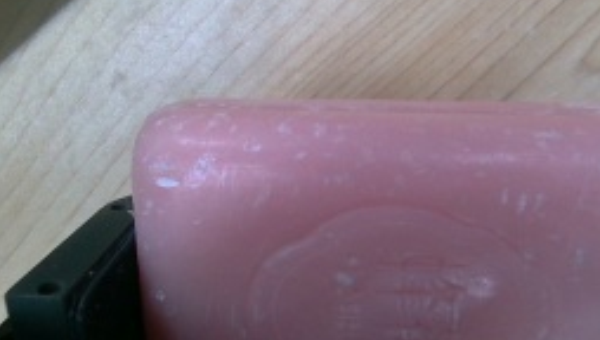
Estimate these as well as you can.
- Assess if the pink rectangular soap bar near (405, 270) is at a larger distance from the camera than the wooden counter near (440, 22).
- no
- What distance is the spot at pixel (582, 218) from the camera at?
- 6.4cm
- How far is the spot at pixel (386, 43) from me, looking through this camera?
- 12.2cm
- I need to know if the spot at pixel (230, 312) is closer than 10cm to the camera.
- yes
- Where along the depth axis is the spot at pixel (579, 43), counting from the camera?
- 11.9cm
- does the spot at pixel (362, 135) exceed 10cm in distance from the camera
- no
